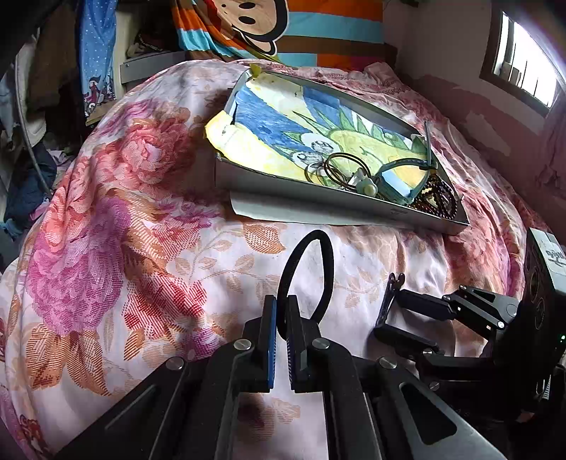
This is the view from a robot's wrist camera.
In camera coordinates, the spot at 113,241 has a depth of 13 centimeters.
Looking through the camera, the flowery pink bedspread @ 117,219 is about 13 centimeters away.
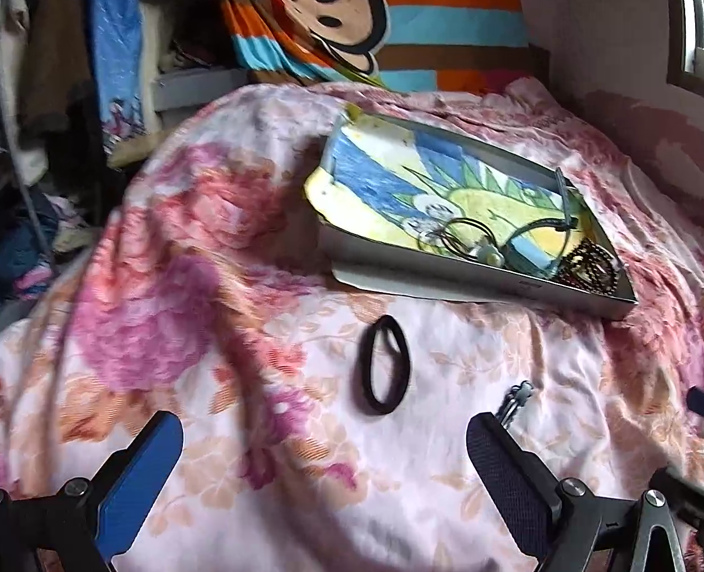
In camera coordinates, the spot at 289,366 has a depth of 18 centimeters.
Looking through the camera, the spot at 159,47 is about 98 centimeters away.
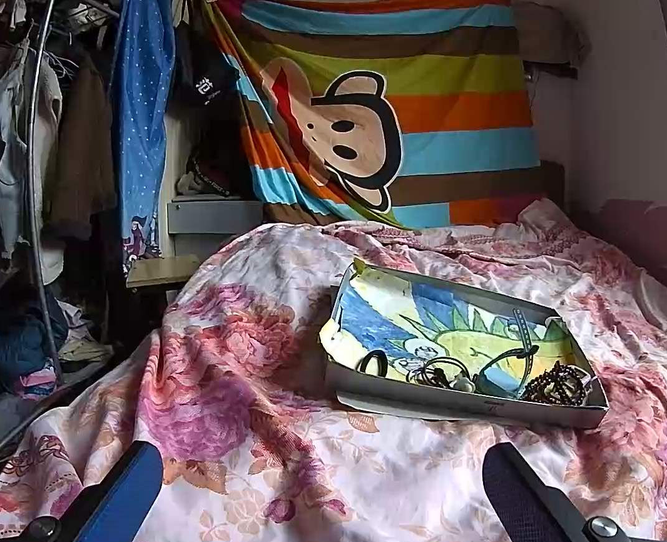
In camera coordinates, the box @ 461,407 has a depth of 37 centimeters.
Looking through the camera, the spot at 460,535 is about 22 centimeters away.
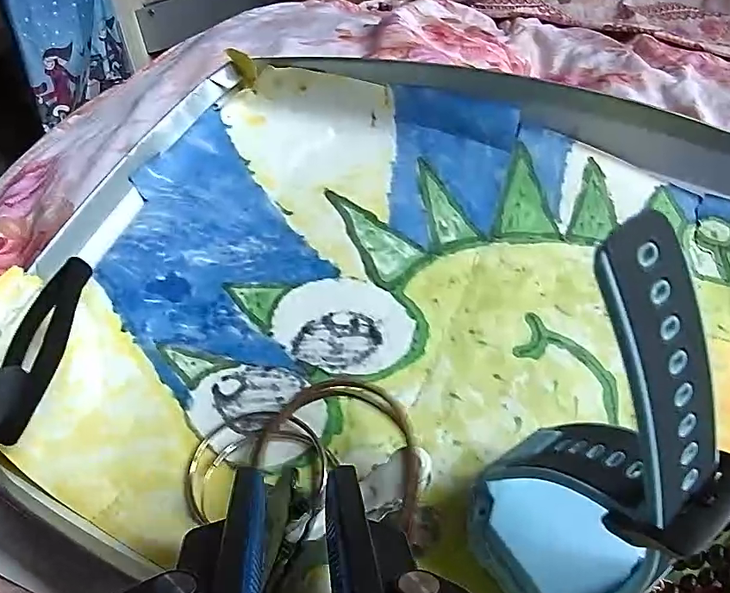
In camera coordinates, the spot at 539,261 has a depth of 21 centimeters.
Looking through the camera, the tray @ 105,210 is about 22 centimeters away.
